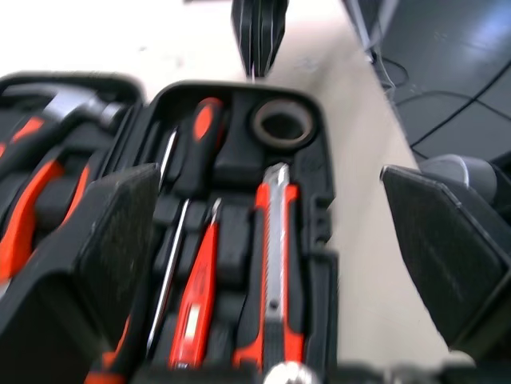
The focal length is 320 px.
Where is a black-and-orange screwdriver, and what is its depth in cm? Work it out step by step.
Position in the image: (196, 308)
Edge pixels: (188, 281), (214, 287)
Size in the image = √((214 - 188)² + (287 - 281)²) = 27 px
True size ≈ 1.5 cm
Distance from the camera = focal length · true size / size in the image = 320 · 1.5 / 27 = 17.8 cm
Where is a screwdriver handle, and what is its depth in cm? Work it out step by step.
Position in the image: (206, 130)
Edge pixels: (188, 144), (214, 151)
Size in the image = √((214 - 188)² + (151 - 144)²) = 27 px
True size ≈ 2.0 cm
Distance from the camera = focal length · true size / size in the image = 320 · 2.0 / 27 = 23.7 cm
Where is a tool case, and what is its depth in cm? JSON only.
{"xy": [72, 340], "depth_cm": 6.4}
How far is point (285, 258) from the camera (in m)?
0.186
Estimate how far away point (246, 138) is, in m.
0.237
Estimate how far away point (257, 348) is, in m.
0.160
